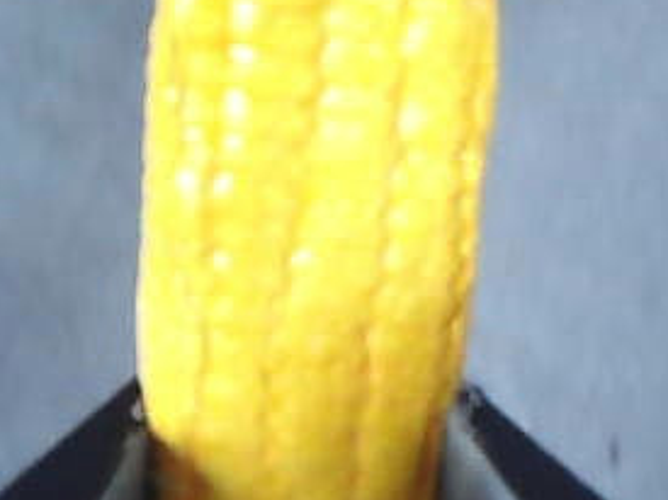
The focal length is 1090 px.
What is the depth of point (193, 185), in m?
0.108
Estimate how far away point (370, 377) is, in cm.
11.1
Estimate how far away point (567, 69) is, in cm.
39.5
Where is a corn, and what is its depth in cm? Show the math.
Position in the image: (321, 88)
Opposite edges: (145, 202), (477, 215)
Size in the image = sqrt((477 - 145)^2 + (215 - 202)^2) = 332 px
True size: about 3.4 cm
Depth = focal length * true size / size in the image = 1090 * 3.4 / 332 = 11.2 cm
